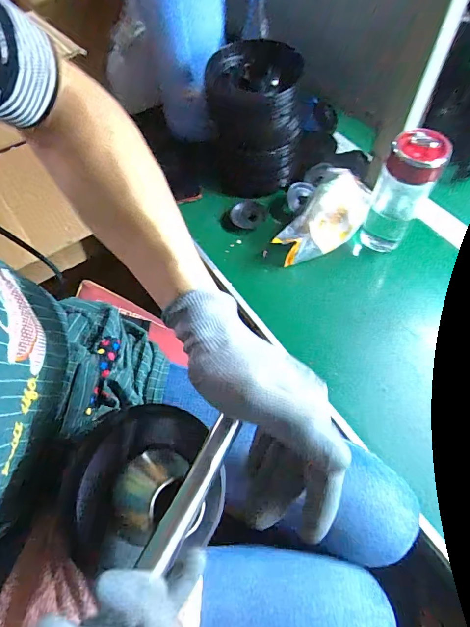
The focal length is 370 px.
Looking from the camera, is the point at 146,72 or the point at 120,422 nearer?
the point at 120,422

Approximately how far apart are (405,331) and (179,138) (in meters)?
0.58

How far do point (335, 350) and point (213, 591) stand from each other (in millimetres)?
324

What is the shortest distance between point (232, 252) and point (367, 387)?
29.1 cm

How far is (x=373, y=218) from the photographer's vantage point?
22.98 inches

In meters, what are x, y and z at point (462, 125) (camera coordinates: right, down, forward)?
(0.444, -0.368, 0.727)

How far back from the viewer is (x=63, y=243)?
632 millimetres

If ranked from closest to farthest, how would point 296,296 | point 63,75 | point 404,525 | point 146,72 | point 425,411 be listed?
point 63,75
point 404,525
point 425,411
point 296,296
point 146,72

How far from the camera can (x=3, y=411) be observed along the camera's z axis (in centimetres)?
23.9

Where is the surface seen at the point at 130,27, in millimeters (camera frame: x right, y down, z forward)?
(-175, -478, 623)

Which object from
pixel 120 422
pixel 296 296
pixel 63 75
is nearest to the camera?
pixel 63 75

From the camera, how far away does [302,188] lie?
0.64 meters

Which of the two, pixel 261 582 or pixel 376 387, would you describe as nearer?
pixel 261 582

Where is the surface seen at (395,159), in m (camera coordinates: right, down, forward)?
(0.203, -0.195, 0.471)

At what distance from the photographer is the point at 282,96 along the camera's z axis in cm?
50.5

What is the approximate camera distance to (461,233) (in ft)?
2.18

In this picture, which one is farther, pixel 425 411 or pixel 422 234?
pixel 422 234

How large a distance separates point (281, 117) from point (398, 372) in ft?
1.28

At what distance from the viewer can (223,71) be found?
0.58 metres

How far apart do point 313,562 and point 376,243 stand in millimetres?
451

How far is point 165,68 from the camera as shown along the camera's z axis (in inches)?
25.24

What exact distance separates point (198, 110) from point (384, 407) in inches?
23.16

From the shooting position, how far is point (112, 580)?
0.20 meters
